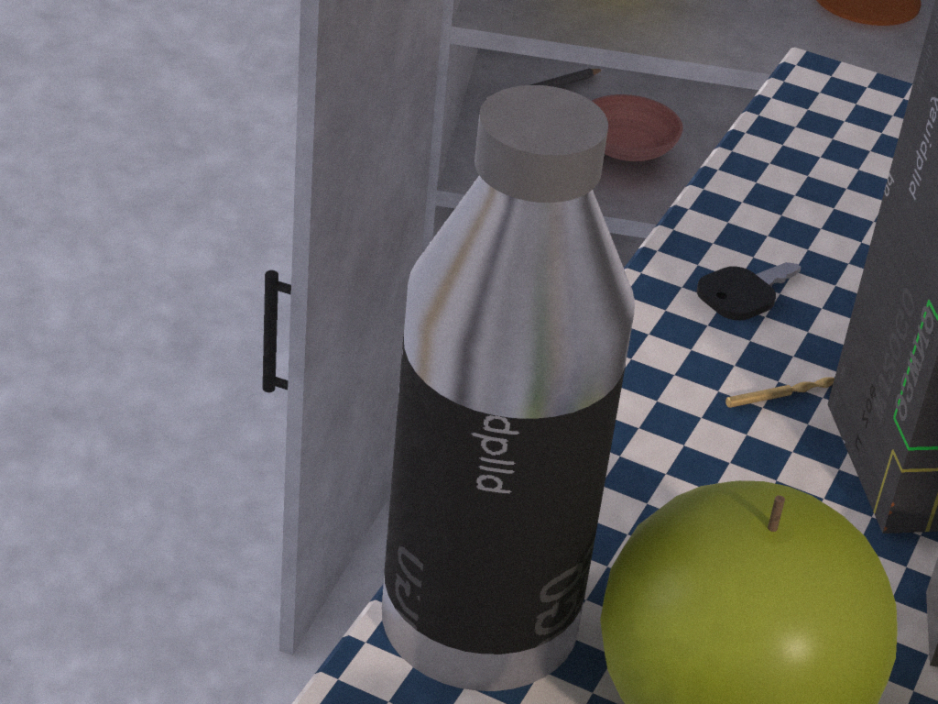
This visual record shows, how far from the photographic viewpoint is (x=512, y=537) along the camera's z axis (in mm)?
490

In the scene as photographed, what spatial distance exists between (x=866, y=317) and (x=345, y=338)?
107.7 centimetres

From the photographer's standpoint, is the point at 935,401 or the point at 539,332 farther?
the point at 935,401

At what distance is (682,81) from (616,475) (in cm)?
139.9

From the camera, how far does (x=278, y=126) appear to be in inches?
97.59

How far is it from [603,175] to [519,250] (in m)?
1.37

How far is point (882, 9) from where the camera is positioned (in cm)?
173.7

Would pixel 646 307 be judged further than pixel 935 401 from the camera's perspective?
Yes

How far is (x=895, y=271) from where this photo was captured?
22.57 inches

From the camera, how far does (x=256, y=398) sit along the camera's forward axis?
6.765 ft

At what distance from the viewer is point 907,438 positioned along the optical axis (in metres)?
0.57

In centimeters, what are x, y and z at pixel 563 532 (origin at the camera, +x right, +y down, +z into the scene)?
(2.4, 4.6, 49.6)

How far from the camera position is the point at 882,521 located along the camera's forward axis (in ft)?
1.93

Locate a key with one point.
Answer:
[743, 290]

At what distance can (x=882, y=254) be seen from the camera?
0.58 metres

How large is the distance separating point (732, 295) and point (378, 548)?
4.138ft

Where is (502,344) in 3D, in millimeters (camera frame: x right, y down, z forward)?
(8, -2, 453)

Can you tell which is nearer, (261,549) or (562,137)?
(562,137)
